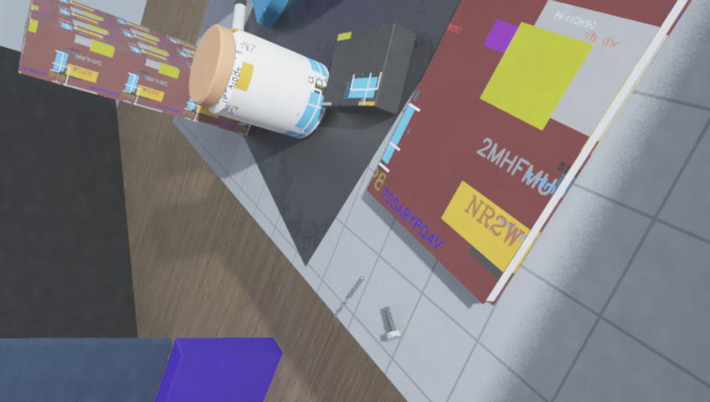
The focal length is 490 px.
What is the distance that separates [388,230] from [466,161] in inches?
3.92

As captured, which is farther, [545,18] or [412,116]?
[412,116]

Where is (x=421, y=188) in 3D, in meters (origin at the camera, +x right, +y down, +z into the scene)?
(0.050, -0.010, 0.365)

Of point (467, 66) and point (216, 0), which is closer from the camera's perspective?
point (467, 66)

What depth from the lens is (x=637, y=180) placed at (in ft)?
0.848

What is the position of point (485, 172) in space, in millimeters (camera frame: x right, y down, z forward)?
(86, -19, 321)

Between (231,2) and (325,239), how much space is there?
0.515 metres

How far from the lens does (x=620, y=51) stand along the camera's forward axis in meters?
0.264

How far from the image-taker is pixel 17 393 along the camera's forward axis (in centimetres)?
214.1

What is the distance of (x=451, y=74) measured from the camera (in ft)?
1.183

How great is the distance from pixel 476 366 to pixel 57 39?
509 mm

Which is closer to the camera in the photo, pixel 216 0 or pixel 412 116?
pixel 412 116

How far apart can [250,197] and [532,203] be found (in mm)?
406

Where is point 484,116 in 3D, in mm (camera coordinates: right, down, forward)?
(88, -57, 330)

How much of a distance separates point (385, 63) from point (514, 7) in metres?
0.114

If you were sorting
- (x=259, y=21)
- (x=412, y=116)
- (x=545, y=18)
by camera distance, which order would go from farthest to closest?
(x=259, y=21)
(x=412, y=116)
(x=545, y=18)

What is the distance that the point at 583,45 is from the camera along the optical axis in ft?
0.924

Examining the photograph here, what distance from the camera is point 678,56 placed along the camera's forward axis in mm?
253

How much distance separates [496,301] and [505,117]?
0.389 ft

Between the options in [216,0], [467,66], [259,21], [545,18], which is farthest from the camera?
[216,0]

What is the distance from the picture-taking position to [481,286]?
30.8cm

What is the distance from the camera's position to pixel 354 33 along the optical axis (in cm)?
44.7

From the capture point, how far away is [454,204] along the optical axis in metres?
0.337
